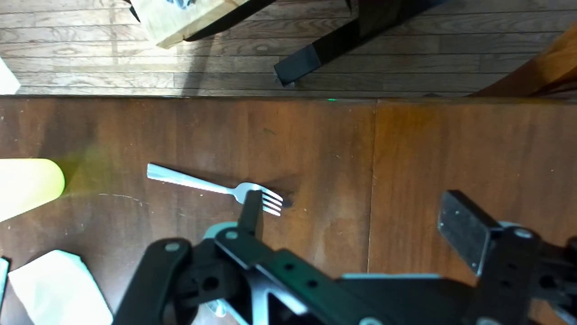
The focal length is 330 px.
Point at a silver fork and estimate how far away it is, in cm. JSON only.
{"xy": [159, 173], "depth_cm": 42.1}
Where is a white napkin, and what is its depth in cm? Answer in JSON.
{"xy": [57, 291], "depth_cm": 48.8}
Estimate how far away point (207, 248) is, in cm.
11.5
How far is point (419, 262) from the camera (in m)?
0.36
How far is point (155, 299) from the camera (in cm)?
8.5
